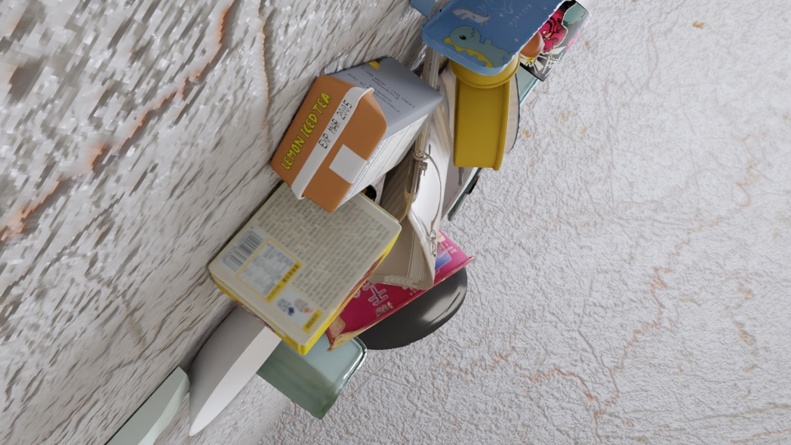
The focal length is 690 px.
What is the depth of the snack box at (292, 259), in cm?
47.6
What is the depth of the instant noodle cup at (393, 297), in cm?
71.0
